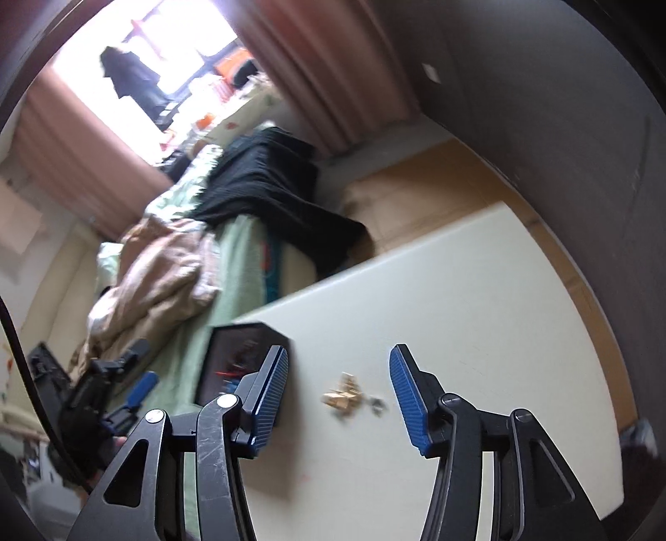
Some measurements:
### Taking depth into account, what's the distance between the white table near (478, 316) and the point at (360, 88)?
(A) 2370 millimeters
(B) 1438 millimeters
(B)

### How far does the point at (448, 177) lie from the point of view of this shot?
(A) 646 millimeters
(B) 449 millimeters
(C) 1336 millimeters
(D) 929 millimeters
(D)

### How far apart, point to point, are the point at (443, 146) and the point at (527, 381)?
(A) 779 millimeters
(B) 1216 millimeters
(B)

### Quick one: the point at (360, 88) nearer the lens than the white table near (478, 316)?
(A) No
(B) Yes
(A)

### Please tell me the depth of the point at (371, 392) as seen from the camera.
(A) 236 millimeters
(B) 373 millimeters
(A)

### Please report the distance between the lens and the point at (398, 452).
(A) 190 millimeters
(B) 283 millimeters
(A)

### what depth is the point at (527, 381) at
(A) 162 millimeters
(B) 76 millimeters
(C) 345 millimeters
(A)

